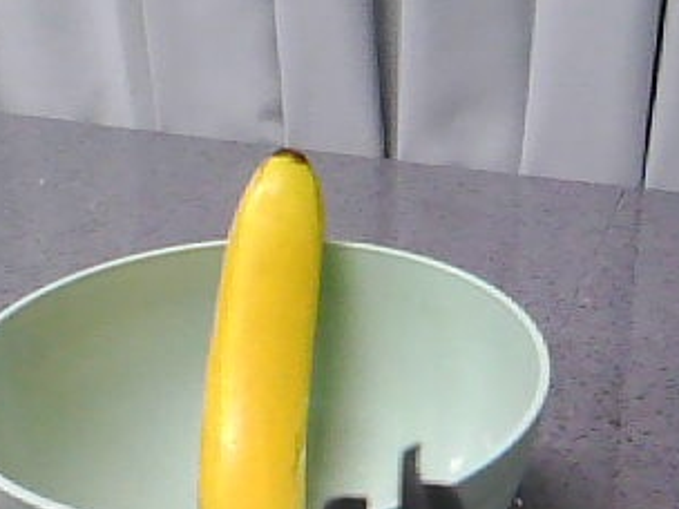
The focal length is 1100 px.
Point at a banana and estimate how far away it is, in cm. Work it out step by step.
Location: (269, 302)
Edge pixels: (212, 334), (312, 341)
Span in pixels = √((312 − 212)² + (341 − 334)²) = 100 px
True span ≈ 3.8 cm
Distance from the camera = focal length × true span ÷ span in pixels = 1100 × 3.8 ÷ 100 = 41.8 cm
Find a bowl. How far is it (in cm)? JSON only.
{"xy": [74, 391], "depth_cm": 42.3}
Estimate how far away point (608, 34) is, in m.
0.766
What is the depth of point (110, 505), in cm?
41.8
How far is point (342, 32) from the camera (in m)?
0.828
